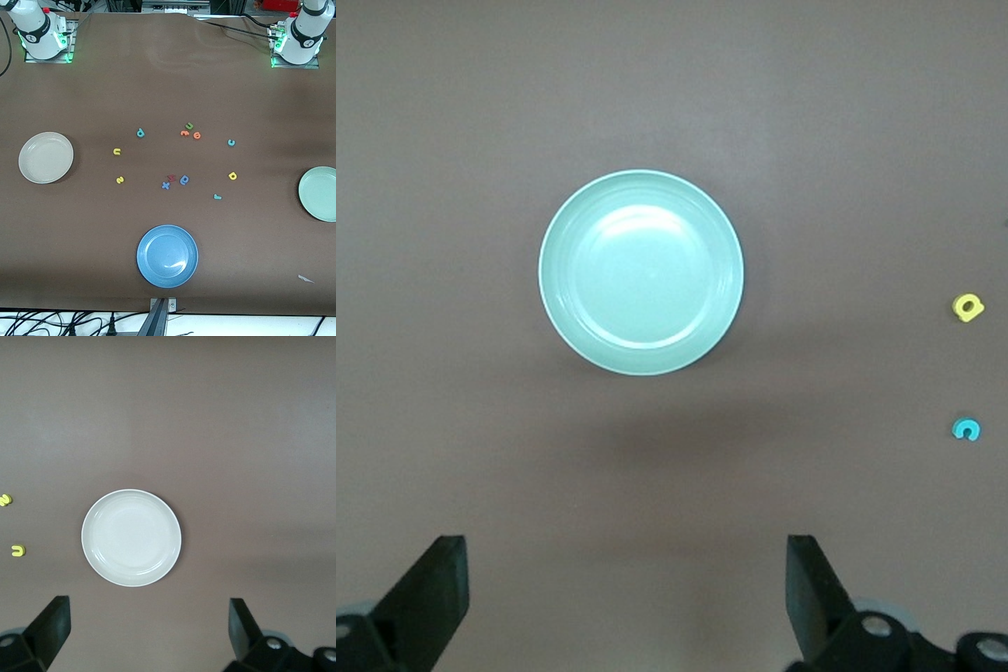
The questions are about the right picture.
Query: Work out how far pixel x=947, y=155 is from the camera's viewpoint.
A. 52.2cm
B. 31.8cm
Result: A
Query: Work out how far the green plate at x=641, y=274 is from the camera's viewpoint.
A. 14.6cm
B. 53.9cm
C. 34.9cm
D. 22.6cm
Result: B
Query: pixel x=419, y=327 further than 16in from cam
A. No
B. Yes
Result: B
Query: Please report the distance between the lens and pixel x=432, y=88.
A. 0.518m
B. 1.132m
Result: A
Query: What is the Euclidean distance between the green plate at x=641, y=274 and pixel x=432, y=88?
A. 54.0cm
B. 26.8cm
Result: B
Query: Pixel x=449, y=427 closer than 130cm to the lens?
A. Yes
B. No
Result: A
